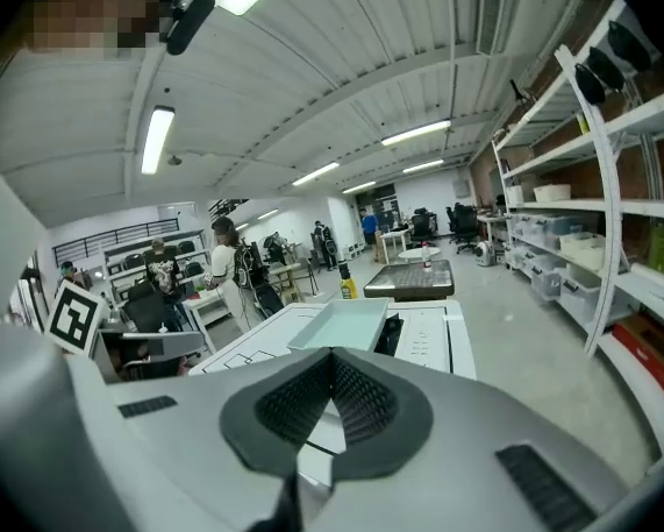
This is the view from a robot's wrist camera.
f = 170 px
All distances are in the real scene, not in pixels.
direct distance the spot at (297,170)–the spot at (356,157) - 5 feet
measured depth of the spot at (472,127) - 9 feet
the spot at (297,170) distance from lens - 13 feet
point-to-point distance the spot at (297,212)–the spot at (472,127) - 17 feet
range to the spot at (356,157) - 12 feet
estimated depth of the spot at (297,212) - 18 feet
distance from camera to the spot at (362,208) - 18 feet
